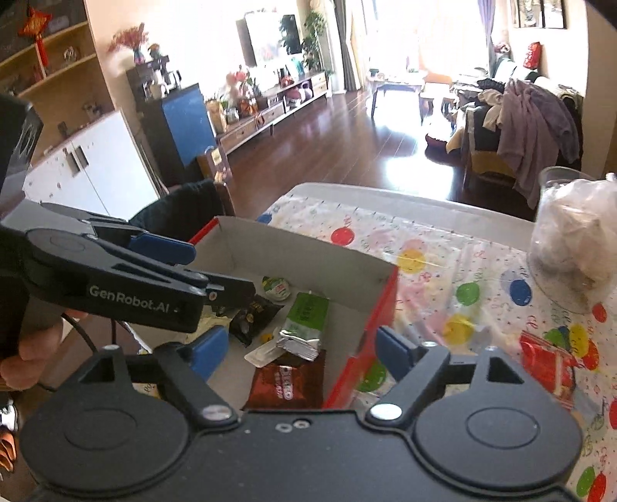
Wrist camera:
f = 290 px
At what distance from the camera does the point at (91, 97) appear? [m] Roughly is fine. around 1.38 metres
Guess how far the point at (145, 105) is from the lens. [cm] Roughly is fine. around 171 centimetres
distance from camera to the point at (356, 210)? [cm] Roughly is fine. around 55 centimetres
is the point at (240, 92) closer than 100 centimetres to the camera no
